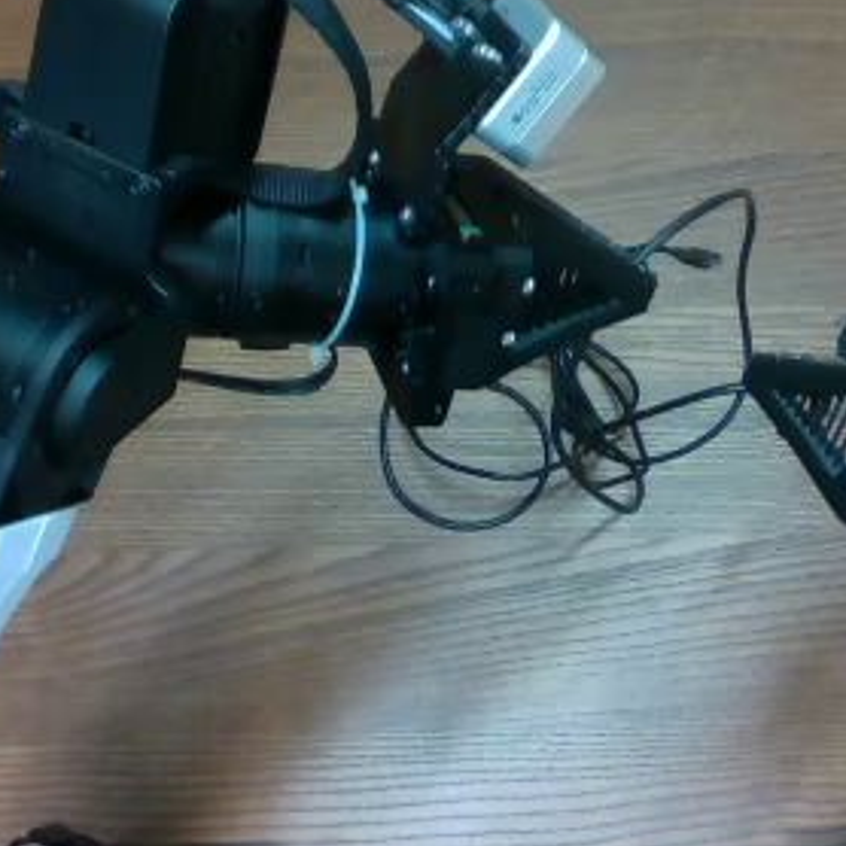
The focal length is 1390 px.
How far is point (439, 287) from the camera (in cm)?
41.4
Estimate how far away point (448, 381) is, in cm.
42.9
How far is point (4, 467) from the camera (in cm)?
33.3
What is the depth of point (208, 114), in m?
0.38
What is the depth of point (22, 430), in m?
0.33
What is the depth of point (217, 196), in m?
0.41
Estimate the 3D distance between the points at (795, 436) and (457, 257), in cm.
23.3
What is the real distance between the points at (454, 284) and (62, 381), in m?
0.12
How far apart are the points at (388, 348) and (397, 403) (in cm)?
2.1
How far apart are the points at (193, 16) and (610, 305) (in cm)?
19.1
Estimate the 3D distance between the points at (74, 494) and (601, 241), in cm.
19.7
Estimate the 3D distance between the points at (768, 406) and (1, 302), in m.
0.35
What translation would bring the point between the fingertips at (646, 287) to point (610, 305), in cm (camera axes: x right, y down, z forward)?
-1.4, 0.7, -1.0
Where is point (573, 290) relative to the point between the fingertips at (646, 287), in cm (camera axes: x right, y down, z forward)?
-2.6, 0.1, -0.2
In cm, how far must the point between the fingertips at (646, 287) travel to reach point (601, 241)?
3.1
